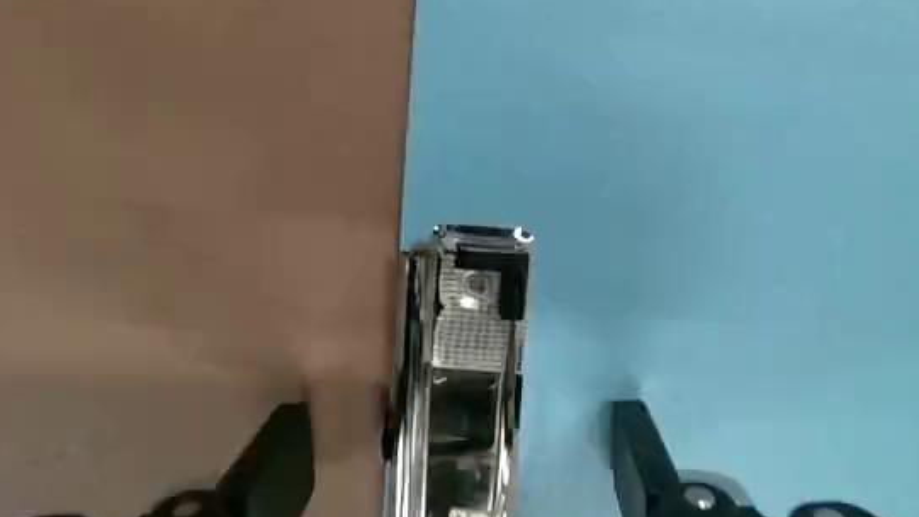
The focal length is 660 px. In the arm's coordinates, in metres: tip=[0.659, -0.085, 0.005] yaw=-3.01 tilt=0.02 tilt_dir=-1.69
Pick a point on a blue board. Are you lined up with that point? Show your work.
Blue board: at (770, 170)
Going straight down, the gripper lands at: (467, 417)
Offset right in the picture ≈ 0.068 m
Offset up in the picture ≈ 0.059 m
Picture right, in the arm's axes = (cos(yaw), sin(yaw)) = (cos(-3.01), sin(-3.01)) = (-0.991, -0.131)
Picture up, in the arm's axes = (-sin(yaw), cos(yaw)) = (0.131, -0.991)
Move = offset right × picture right + offset up × picture up = 0.068 × (-0.991, -0.131) + 0.059 × (0.131, -0.991) = (-0.060, -0.067) m
Target = tip + move = (0.659, -0.085) + (-0.060, -0.067) = (0.599, -0.152) m
Length of the move = √((-0.060)² + (-0.067)²) = 0.090 m
Lined up (within 0.02 m)? 0.090 ≥ 0.02, so no
